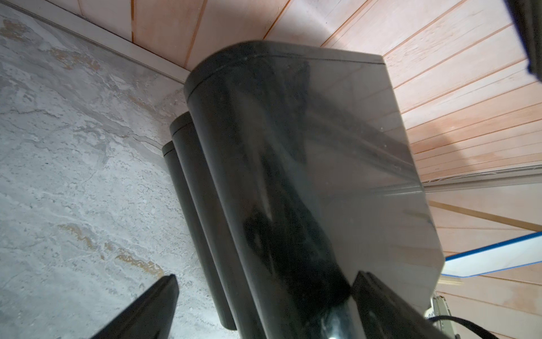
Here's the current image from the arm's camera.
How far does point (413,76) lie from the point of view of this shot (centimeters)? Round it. Approx. 28 cm.
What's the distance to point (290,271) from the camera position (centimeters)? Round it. Approx. 9 cm.
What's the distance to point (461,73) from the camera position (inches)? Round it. Approx. 11 in.
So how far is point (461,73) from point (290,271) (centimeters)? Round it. Approx. 37 cm.
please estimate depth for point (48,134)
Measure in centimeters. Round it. Approx. 18 cm.
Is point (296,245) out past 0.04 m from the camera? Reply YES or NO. YES.
